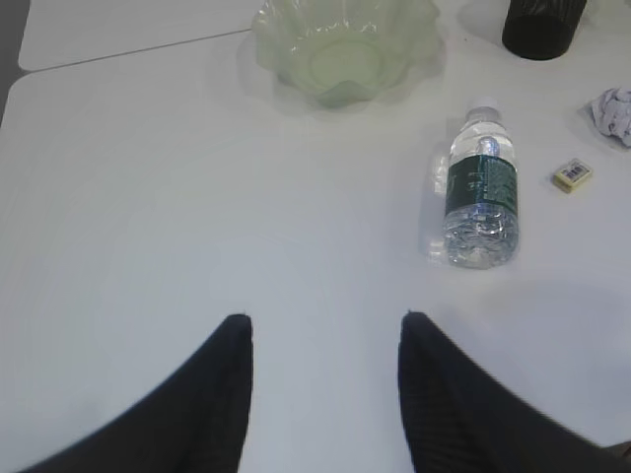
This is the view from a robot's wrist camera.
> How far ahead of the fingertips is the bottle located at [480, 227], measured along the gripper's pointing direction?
266 mm
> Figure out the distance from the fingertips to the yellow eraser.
428 mm
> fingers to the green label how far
328 mm
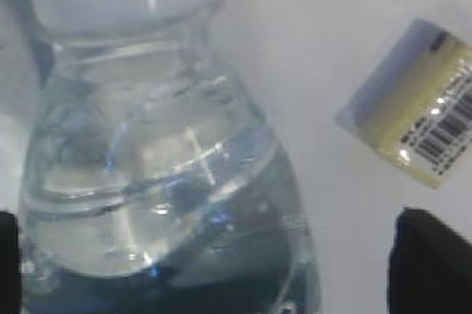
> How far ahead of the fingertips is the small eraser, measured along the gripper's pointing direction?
39 mm
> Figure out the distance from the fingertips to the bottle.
10 mm
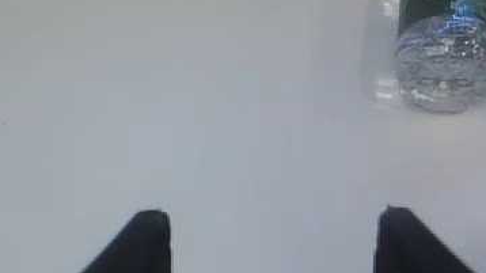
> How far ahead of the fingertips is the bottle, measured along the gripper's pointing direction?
273 mm
